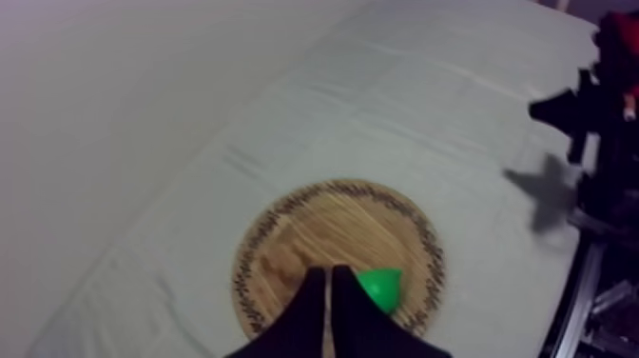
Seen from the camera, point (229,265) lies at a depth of 61 cm.
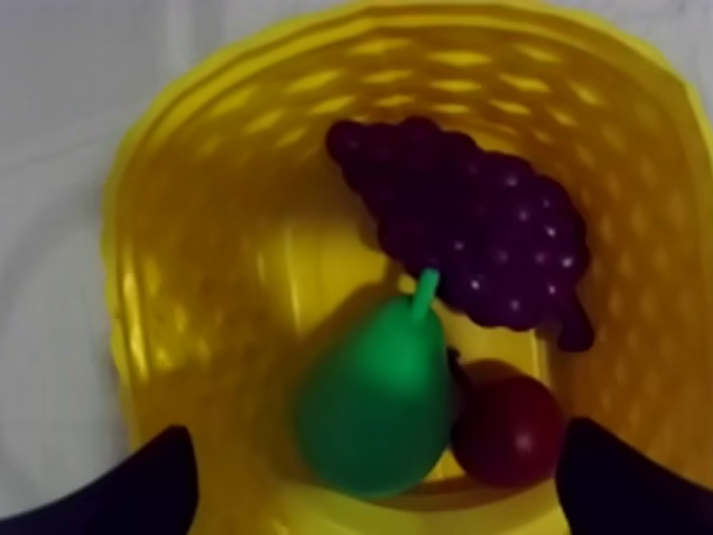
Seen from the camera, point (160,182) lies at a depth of 18 cm.
